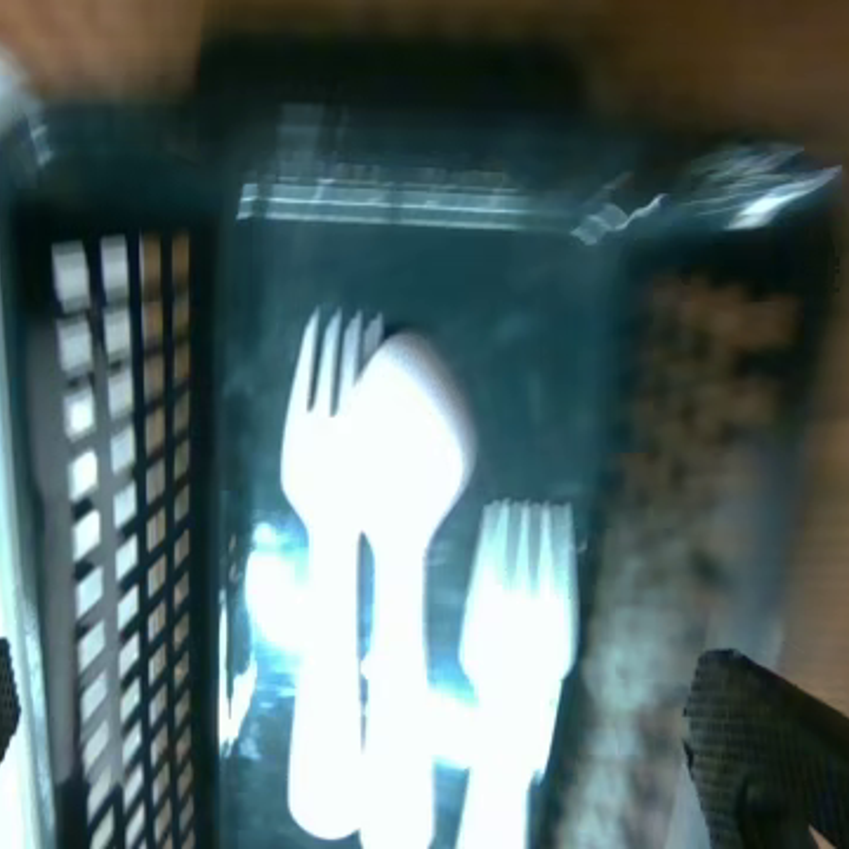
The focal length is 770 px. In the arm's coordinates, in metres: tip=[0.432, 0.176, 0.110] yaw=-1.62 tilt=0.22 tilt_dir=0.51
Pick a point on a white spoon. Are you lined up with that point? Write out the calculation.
White spoon: pixel (411, 423)
Where the gripper would land: (395, 453)
Gap right in the picture ~ 0.004 m
Gap up in the picture ~ 0.008 m
Picture right, in the arm's axes = (cos(yaw), sin(yaw)) = (cos(-1.62), sin(-1.62)) = (-0.049, -0.999)
Picture up, in the arm's axes = (-sin(yaw), cos(yaw)) = (0.999, -0.049)
Move = gap right * picture right + gap up * picture up = 0.004 * (-0.049, -0.999) + 0.008 * (0.999, -0.049) = (0.008, -0.004) m
Goal = tip + move = (0.432, 0.176) + (0.008, -0.004) = (0.440, 0.172) m
Length of the move = sqrt(0.008**2 + (-0.004)**2) = 0.009 m
Lined up (within 0.02 m)? 0.009 < 0.02, so yes
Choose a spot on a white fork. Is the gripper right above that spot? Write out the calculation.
White fork: pixel (522, 593)
Where the gripper would land: (395, 453)
Gap right in the picture ~ 0.035 m
Gap up in the picture ~ -0.039 m
Picture right, in the arm's axes = (cos(yaw), sin(yaw)) = (cos(-1.62), sin(-1.62)) = (-0.049, -0.999)
Picture up, in the arm's axes = (-sin(yaw), cos(yaw)) = (0.999, -0.049)
Move = gap right * picture right + gap up * picture up = 0.035 * (-0.049, -0.999) + (-0.039) * (0.999, -0.049) = (-0.041, -0.033) m
Goal = tip + move = (0.432, 0.176) + (-0.041, -0.033) = (0.391, 0.143) m
Length of the move = sqrt((-0.041)**2 + (-0.033)**2) = 0.053 m
Lined up (within 0.02 m)? 0.053 >= 0.02, so no
